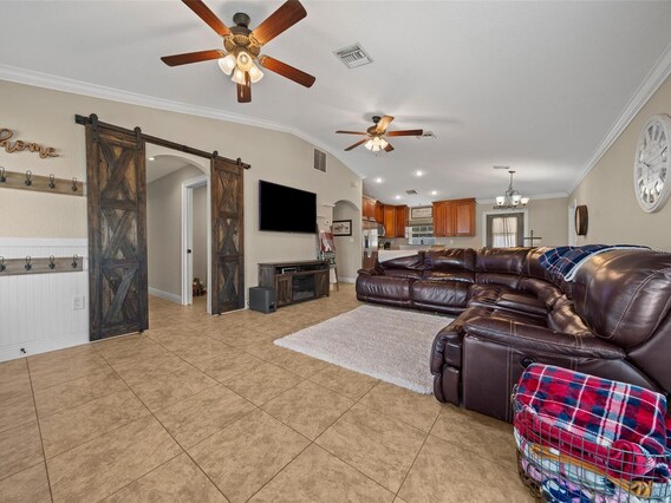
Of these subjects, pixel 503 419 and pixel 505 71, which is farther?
pixel 505 71

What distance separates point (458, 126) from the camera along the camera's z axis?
424 cm

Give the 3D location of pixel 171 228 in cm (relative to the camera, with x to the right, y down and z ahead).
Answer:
(-319, -45, 500)

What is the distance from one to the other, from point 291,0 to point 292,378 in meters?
2.68

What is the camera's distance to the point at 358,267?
7125 millimetres

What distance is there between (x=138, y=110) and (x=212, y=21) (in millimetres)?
1936

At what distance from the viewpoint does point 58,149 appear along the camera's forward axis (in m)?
2.58

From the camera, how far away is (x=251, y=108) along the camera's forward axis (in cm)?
392

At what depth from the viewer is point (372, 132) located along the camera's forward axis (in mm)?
4067

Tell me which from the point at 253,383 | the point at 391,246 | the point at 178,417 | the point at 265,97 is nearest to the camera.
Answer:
the point at 178,417

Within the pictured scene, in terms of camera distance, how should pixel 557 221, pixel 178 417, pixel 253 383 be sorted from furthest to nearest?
pixel 557 221, pixel 253 383, pixel 178 417

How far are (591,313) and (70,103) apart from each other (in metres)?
4.65

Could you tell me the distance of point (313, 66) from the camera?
2.88 m

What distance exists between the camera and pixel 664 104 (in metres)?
2.53

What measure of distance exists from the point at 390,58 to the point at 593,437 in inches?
123

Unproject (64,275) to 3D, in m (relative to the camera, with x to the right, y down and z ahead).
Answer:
(-2.86, 0.25, 2.64)

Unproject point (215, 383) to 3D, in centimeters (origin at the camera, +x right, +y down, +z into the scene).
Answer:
(-93, 101, 201)

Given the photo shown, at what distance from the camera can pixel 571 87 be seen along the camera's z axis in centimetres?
310

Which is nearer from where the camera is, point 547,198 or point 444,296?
point 444,296

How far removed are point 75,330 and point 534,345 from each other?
4011 mm

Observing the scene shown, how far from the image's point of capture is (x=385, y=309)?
14.3 ft

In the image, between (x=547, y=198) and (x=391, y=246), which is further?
(x=391, y=246)

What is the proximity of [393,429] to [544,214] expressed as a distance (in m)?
8.96
